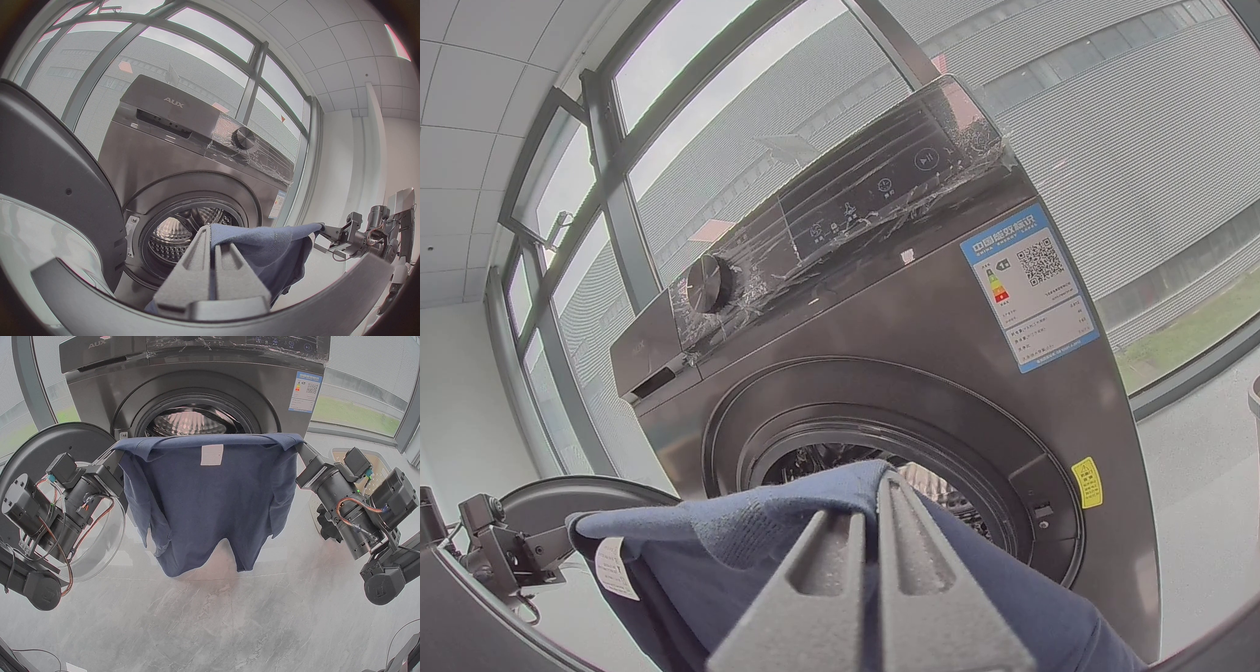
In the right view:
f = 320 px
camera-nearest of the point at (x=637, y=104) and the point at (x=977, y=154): The point at (x=977, y=154).
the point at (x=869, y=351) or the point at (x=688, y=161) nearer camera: The point at (x=869, y=351).
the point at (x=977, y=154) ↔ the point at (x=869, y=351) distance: 0.18 m.
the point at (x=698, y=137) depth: 1.27 m.
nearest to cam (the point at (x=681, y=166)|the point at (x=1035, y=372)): The point at (x=1035, y=372).
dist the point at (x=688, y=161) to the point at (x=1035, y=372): 1.65 m.
